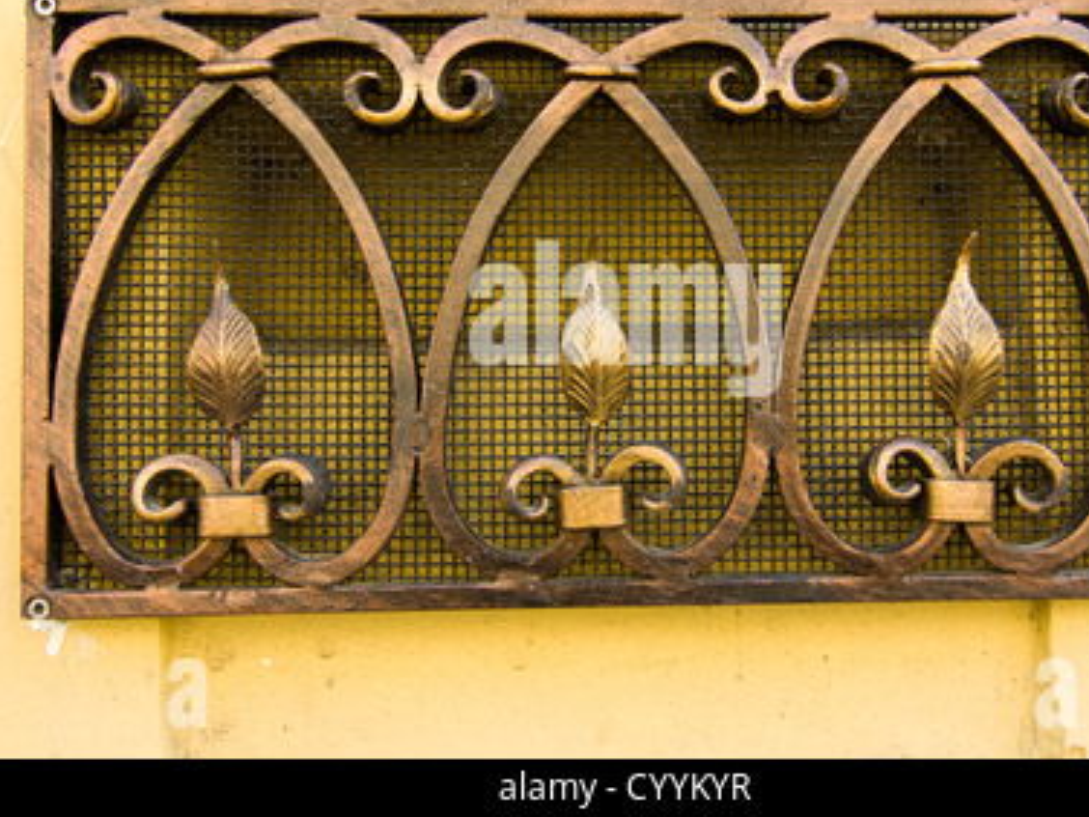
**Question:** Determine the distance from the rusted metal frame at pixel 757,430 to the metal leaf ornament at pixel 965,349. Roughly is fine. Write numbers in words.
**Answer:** eleven centimetres

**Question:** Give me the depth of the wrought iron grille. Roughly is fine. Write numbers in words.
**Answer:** sixty-nine centimetres

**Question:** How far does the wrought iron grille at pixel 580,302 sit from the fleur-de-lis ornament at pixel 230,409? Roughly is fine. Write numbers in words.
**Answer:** nineteen centimetres

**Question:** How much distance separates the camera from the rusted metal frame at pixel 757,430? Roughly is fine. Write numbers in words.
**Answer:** seventy centimetres

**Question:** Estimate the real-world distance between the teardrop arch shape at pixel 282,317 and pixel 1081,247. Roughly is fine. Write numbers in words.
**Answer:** forty-two centimetres

